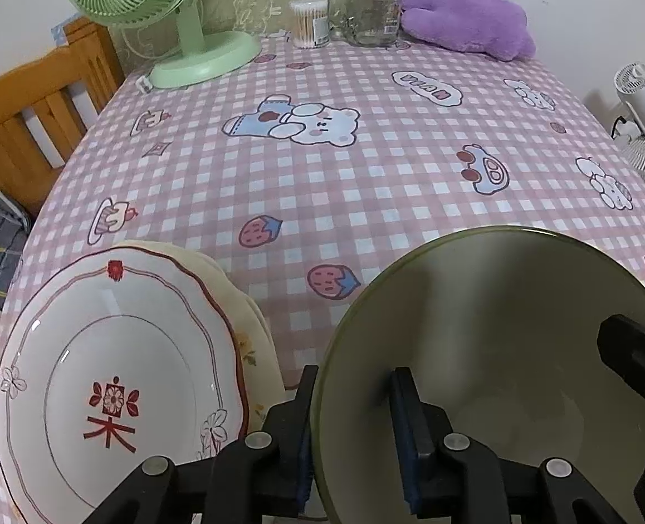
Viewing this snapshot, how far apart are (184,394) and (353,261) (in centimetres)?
13.3

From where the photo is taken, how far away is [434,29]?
41.1cm

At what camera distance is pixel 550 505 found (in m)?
0.044

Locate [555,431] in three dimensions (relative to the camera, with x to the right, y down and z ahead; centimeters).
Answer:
(10.0, 7.3, 10.9)

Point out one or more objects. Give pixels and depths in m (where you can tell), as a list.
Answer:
- white red-rimmed plate (117,388): 0.157 m
- purple plush toy (468,21): 0.390 m
- pink-and-white checked cartoon tablecloth (351,188): 0.262 m
- small cotton-swab tub (309,22): 0.402 m
- lidded glass jar (371,1)

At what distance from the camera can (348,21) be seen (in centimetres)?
40.9

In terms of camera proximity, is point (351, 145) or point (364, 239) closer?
point (364, 239)

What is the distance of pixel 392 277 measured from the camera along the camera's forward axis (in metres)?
0.107

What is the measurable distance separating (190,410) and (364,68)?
0.416 metres

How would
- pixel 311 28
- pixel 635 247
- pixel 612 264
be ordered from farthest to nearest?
pixel 311 28 > pixel 635 247 > pixel 612 264

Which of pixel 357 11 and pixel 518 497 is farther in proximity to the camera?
pixel 357 11

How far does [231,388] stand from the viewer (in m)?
0.131

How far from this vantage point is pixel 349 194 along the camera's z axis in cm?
25.9

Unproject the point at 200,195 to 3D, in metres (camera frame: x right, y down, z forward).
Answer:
(-0.101, -0.056, 0.269)

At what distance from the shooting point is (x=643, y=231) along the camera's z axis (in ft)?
0.760

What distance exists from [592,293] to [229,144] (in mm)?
306

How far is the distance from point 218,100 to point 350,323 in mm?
360

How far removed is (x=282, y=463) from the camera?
70 mm
